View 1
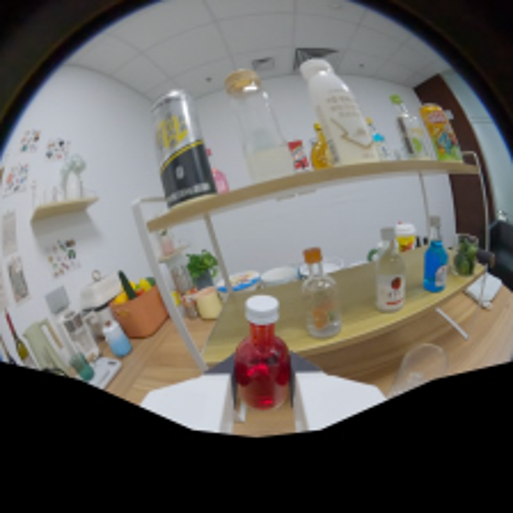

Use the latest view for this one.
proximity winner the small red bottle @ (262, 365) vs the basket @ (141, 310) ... small red bottle
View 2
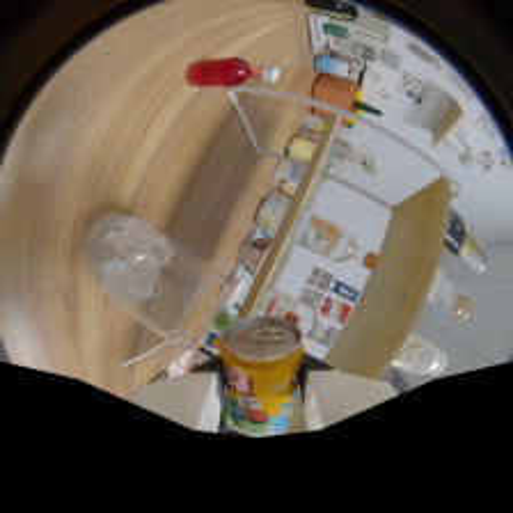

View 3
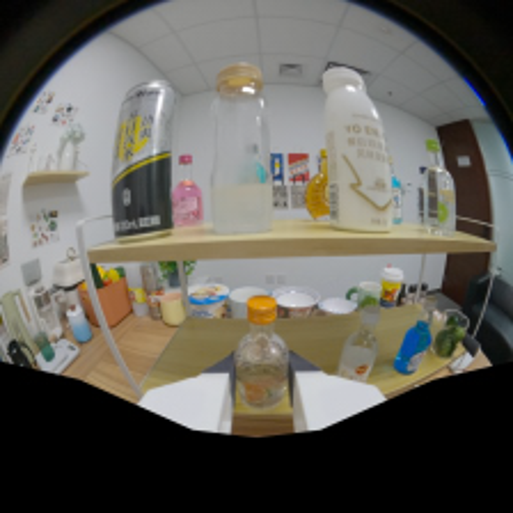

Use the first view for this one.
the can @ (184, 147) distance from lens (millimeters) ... 162
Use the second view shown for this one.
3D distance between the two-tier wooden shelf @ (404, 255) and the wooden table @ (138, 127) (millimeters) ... 356
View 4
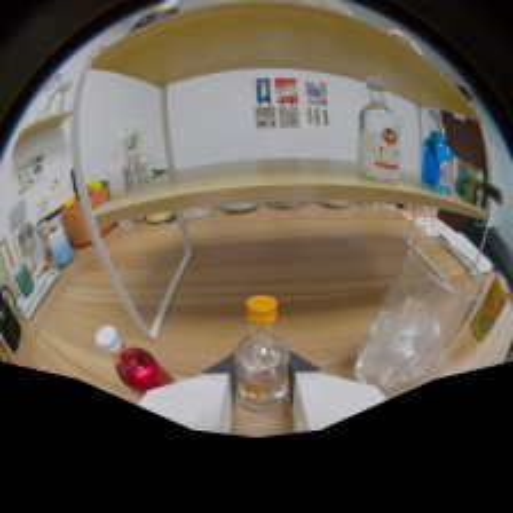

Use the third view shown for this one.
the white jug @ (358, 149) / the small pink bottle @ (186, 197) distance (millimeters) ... 200
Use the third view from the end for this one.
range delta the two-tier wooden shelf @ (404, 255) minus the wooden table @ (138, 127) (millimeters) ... 95
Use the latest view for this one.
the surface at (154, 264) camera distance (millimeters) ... 345
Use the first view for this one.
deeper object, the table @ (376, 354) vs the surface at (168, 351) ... surface at (168, 351)
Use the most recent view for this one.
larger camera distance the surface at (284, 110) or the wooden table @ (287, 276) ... surface at (284, 110)
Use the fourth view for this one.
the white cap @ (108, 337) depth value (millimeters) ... 92
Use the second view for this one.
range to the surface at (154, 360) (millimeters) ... 373
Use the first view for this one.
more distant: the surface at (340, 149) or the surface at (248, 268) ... surface at (248, 268)
